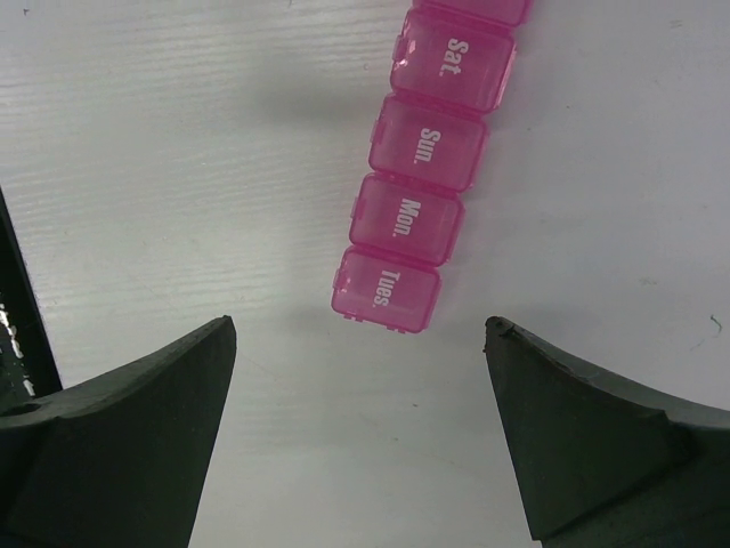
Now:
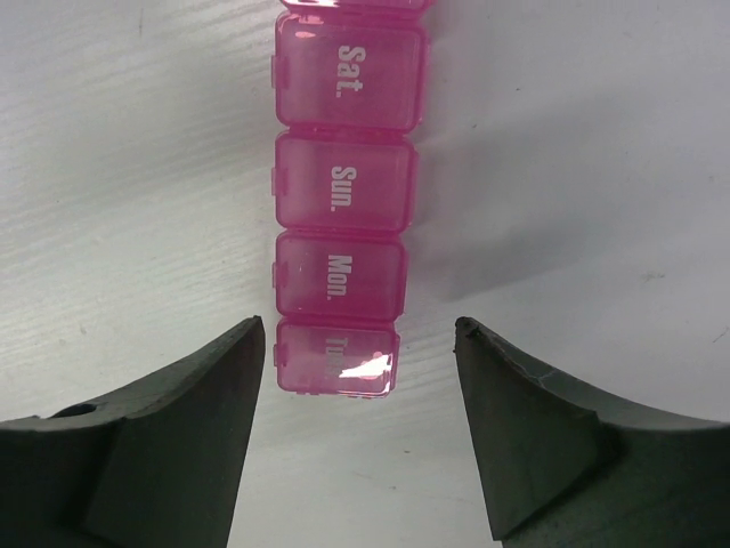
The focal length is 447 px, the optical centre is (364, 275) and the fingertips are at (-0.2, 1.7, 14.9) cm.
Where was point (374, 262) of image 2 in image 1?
[437, 211]
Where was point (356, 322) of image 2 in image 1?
[411, 260]
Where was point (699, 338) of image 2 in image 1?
[680, 344]
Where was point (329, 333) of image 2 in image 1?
[386, 266]
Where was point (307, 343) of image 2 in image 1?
[365, 271]
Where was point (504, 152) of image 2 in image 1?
[547, 155]
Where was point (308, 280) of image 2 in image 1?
[381, 216]
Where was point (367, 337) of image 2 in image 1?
[416, 276]
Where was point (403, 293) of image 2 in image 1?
[453, 243]
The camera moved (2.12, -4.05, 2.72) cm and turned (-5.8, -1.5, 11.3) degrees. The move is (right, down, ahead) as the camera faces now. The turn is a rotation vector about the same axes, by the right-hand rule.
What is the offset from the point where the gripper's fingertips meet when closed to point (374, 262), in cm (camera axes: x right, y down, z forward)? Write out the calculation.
In image 1: (437, 211)
Lens distortion: small
With the camera's turn undone = (437, 211) rotated by (5.8, 1.5, -11.3) degrees = (432, 149)
Parallax in y = 149 - 262 = -113 px
Pixels from centre = 149 - 275 = -126 px
Depth = (focal length × move down - pixels from centre × move ahead) / parallax = (447 × (-4.05) - (-126) × 2.72) / (-113) = (-1810.35 - (-342.72)) / (-113) = -1467.63 / (-113) = 13.0 cm
Right of the camera = (x - centre x) × depth / focal length = (374 - 364) × 13.0 / 447 = 0.3 cm
Down from the camera = (y - centre y) × depth / focal length = (262 - 275) × 13.0 / 447 = -0.4 cm
From the fingertips = (right, down, depth) - fingertips = (0.3, -0.4, 13.0) - (-0.2, 1.7, 14.9) = (0.5, -2.1, -1.9) cm
Between the fingers? no
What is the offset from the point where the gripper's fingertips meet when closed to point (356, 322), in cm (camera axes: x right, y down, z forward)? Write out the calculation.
In image 1: (411, 260)
Lens distortion: small
With the camera's turn undone = (411, 260) rotated by (5.8, 1.5, -11.3) degrees = (415, 204)
Parallax in y = 204 - 322 = -118 px
Pixels from centre = 204 - 275 = -71 px
Depth = (focal length × move down - pixels from centre × move ahead) / parallax = (447 × (-4.05) - (-71) × 2.72) / (-118) = (-1810.35 - (-193.12)) / (-118) = -1617.23 / (-118) = 13.7 cm
Right of the camera = (x - centre x) × depth / focal length = (356 - 364) × 13.7 / 447 = -0.2 cm
Down from the camera = (y - centre y) × depth / focal length = (322 - 275) × 13.7 / 447 = 1.4 cm
From the fingertips = (right, down, depth) - fingertips = (-0.2, 1.4, 13.7) - (-0.2, 1.7, 14.9) = (0.0, -0.3, -1.2) cm
Between the fingers? maybe
